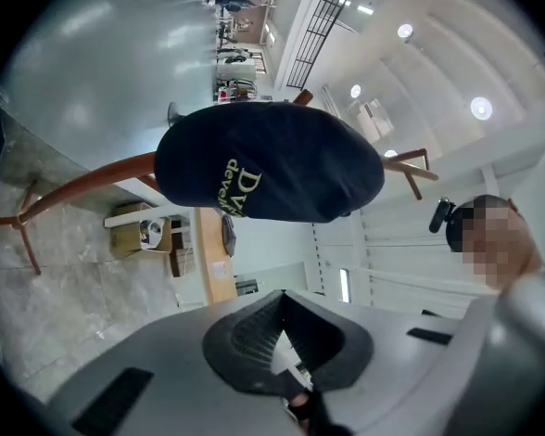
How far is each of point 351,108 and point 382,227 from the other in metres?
5.00

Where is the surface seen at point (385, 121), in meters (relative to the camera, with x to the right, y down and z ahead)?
(3.411, -3.030, 3.026)

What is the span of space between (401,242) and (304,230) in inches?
103.09

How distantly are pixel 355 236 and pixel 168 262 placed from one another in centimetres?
282.8

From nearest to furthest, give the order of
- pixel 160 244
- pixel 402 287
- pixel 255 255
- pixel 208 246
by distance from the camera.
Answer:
1. pixel 208 246
2. pixel 160 244
3. pixel 402 287
4. pixel 255 255

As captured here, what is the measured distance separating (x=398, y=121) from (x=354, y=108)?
178.1 cm

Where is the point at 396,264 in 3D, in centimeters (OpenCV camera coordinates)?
(180.9, 69.2, 156.1)

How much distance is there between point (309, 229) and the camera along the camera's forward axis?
13.019 feet

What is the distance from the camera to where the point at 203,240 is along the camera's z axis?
0.75 m

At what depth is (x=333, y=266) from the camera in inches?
125.41

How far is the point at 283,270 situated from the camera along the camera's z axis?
3829mm

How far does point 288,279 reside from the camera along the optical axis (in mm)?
3833

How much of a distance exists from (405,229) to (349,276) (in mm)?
1376

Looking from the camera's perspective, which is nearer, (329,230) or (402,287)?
(402,287)

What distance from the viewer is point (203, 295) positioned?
71.7 cm

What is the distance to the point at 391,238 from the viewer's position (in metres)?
1.64

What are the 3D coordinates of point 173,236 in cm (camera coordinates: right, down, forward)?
(-126.0, 22.6, 158.8)

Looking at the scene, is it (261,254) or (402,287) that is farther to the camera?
(261,254)

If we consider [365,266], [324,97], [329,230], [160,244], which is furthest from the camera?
[324,97]

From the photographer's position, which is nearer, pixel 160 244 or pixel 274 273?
pixel 160 244

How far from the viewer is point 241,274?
11.870 ft

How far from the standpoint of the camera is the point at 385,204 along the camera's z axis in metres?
1.70

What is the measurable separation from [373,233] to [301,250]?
223.2 centimetres
